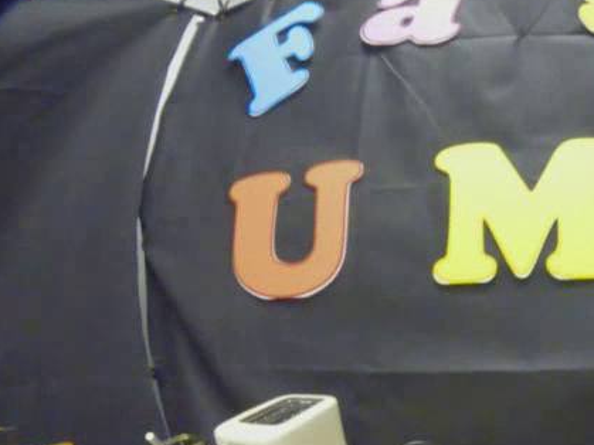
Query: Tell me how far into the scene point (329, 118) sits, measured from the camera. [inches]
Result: 37.8
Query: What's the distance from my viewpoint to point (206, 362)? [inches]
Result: 37.6
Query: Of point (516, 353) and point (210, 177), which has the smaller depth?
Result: point (516, 353)
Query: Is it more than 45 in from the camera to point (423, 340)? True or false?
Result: false
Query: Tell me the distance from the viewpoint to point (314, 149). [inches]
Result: 37.4
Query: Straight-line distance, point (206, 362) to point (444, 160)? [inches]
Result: 26.4
